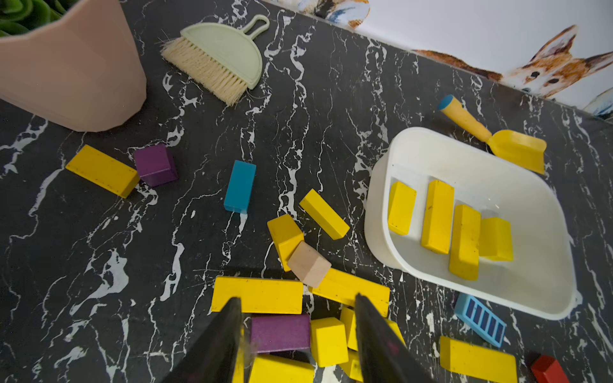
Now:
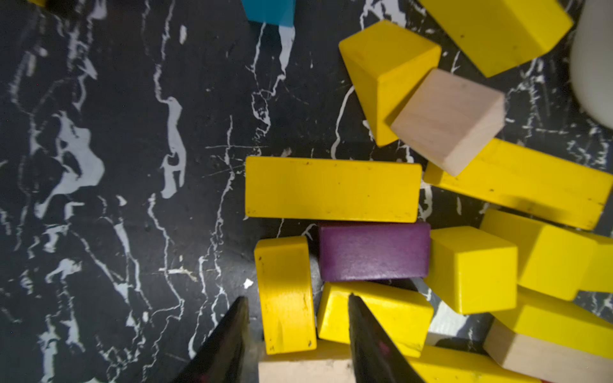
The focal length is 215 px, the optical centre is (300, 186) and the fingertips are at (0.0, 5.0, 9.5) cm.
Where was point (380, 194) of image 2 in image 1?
[283, 298]
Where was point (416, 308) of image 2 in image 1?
[304, 370]
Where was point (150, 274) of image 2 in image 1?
[136, 356]
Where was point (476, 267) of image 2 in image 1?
[326, 337]
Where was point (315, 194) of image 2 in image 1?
[250, 298]
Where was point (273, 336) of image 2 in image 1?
out of view
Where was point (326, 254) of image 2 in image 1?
[254, 335]
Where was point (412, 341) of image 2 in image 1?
out of view
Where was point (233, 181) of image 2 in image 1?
[205, 290]
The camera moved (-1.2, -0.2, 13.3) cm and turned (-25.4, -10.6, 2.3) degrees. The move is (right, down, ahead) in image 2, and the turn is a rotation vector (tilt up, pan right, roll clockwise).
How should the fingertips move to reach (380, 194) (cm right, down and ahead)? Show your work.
Same point in image 1: (283, 298)
Lens distortion: small
Corrected for the turn = (283, 298) rotated by (25.4, 10.6, -2.3) degrees = (325, 194)
Parallax in x = 325 - 380 = -55 px
Pixels from centre = 325 - 300 = 25 px
Depth = (focal length · move right - pixels from centre · move ahead) / parallax = (215 · (-1.2) - 25 · 13.3) / (-55) = (-258 - 332.5) / (-55) = -590.5 / (-55) = 10.7 cm
Right of the camera = (x - centre x) · depth / focal length = (380 - 300) · 10.7 / 215 = 4.0 cm
Down from the camera = (y - centre y) · depth / focal length = (194 - 186) · 10.7 / 215 = 0.4 cm
From the fingertips = (right, down, depth) - fingertips = (4.0, 0.4, 10.7) - (0.0, 5.0, 9.5) = (4.0, -4.6, 1.2) cm
Between the fingers? no
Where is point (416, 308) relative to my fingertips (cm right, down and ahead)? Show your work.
Same point in image 1: (304, 370)
Lens distortion: small
Corrected for the turn = (304, 370) rotated by (25.4, 10.6, -2.3) degrees = (344, 245)
Parallax in x = 344 - 416 = -72 px
Pixels from centre = 344 - 300 = 44 px
Depth = (focal length · move right - pixels from centre · move ahead) / parallax = (215 · (-1.2) - 44 · 13.3) / (-72) = (-258 - 585.2) / (-72) = -843.2 / (-72) = 11.7 cm
Right of the camera ≈ 6.4 cm
Down from the camera ≈ 6.2 cm
From the fingertips = (right, down, depth) - fingertips = (6.4, 6.2, 11.7) - (0.0, 5.0, 9.5) = (6.4, 1.2, 2.2) cm
Between the fingers? no
